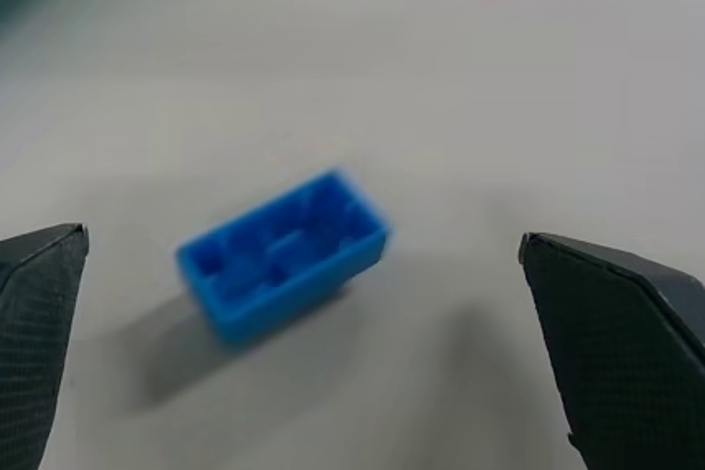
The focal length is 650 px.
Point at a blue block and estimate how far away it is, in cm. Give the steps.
Position in the image: (282, 253)
Edges: (197, 303), (373, 209)
Size in the image = sqrt((373 - 197)^2 + (303 - 209)^2) = 200 px
True size ≈ 3.3 cm
Depth = focal length * true size / size in the image = 650 * 3.3 / 200 = 10.7 cm
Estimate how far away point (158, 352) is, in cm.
11.2
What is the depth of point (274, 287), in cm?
10.7
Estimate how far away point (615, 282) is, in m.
0.075
